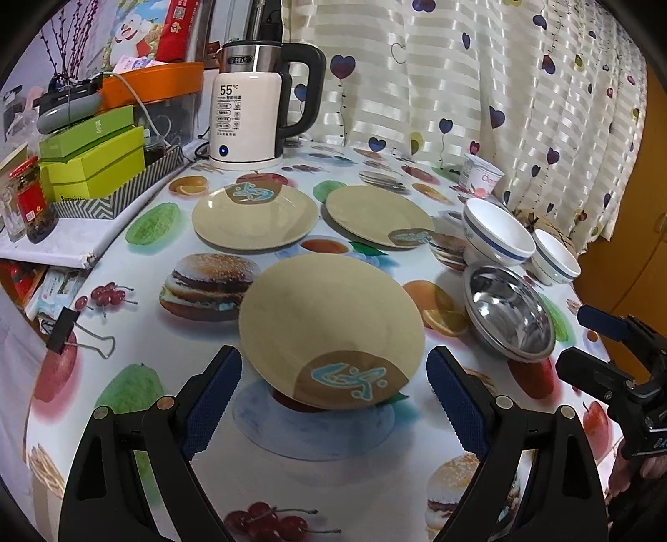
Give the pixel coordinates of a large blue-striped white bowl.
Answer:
(496, 234)

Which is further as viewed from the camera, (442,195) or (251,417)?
(442,195)

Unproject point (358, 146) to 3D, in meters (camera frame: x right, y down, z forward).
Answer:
(0.070, -0.352, 0.607)

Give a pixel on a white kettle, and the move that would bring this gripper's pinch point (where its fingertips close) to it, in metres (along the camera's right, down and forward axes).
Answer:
(246, 113), offset (-0.136, -0.302, 0.201)

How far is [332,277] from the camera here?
0.237 meters

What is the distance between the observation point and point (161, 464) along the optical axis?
4.1 cm

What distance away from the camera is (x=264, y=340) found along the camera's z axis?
0.584 ft

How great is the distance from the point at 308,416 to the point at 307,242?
187 millimetres

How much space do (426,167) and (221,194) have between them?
0.552 metres

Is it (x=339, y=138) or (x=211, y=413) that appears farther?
(x=339, y=138)

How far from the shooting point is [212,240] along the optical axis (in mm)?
237

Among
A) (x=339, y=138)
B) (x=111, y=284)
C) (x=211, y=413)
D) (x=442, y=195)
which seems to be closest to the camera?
(x=211, y=413)

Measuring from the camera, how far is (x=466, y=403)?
0.072 meters

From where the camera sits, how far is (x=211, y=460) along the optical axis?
118 millimetres

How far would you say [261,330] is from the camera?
18.2 centimetres

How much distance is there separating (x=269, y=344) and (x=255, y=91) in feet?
1.237

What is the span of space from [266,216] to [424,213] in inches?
8.73

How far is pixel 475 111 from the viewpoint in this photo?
512 millimetres

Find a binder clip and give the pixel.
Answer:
(79, 334)

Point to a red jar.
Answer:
[33,200]

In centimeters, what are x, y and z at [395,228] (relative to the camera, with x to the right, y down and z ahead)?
(8.4, -6.7, 32.2)

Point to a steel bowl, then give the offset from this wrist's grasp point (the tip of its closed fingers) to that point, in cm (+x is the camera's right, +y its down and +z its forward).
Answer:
(511,317), offset (20.9, 0.9, 11.1)
